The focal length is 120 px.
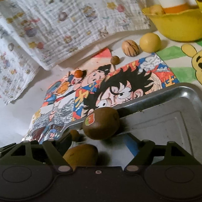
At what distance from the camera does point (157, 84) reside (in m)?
0.206

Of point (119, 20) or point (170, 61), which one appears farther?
point (119, 20)

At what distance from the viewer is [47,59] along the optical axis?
37.4 cm

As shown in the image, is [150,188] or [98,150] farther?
[98,150]

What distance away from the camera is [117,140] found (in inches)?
7.19

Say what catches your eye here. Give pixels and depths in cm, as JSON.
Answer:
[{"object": "small brown round fruit", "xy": [114, 60], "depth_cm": 33.1}, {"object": "striped pale melon-like fruit", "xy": [130, 47], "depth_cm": 29.4}, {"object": "yellow bowl", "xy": [181, 26], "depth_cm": 17.9}, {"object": "small orange fruit", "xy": [79, 73], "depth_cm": 42.2}, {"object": "metal tray", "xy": [190, 99], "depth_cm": 13.8}, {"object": "kiwi", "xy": [101, 123], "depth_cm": 16.8}]

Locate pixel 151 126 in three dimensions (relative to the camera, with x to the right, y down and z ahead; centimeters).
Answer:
(7.7, 3.7, 16.1)

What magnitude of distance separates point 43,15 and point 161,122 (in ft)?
1.515

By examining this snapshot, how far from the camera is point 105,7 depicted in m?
0.279

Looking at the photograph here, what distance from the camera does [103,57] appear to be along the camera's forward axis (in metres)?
0.418

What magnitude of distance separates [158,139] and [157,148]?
0.254 feet

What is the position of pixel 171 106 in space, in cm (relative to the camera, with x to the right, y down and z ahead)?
(11.1, 0.7, 15.8)

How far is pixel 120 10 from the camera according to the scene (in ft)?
0.917

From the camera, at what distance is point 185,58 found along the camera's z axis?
0.654ft

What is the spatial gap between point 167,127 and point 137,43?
31.4cm

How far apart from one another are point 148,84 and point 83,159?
186 mm

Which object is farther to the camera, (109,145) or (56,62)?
(56,62)

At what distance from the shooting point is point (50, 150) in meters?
0.071
